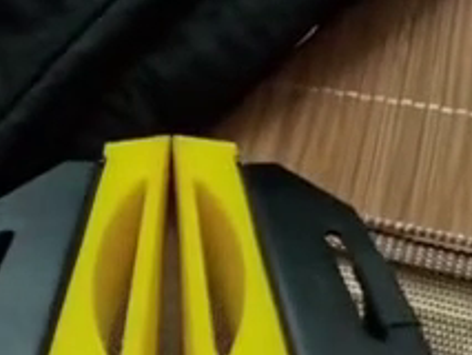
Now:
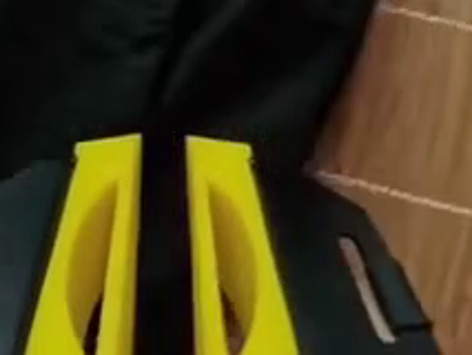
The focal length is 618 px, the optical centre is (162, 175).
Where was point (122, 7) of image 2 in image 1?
out of view
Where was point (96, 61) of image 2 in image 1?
out of view
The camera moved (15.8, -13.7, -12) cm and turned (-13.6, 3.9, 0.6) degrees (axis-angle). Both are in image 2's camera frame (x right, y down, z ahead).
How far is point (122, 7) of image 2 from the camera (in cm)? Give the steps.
Match in image 1: out of view, so can't triangulate
Depth: about 33.3 cm
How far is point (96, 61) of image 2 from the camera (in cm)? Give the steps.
Match in image 1: out of view, so can't triangulate
Depth: about 33.4 cm
